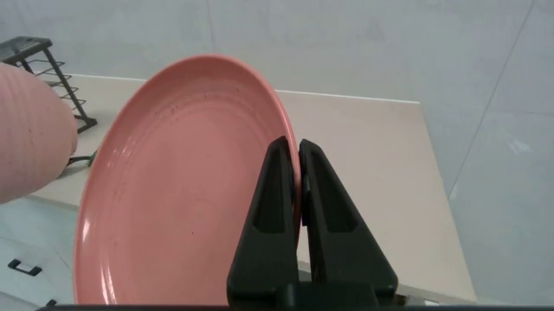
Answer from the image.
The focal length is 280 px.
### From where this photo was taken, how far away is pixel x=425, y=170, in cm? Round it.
50 cm

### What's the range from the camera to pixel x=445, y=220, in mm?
408 mm

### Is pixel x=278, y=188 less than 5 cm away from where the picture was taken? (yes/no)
no

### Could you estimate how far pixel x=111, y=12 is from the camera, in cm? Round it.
85 cm

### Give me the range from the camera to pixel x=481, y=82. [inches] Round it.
26 in

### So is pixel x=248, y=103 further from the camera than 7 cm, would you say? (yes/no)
yes

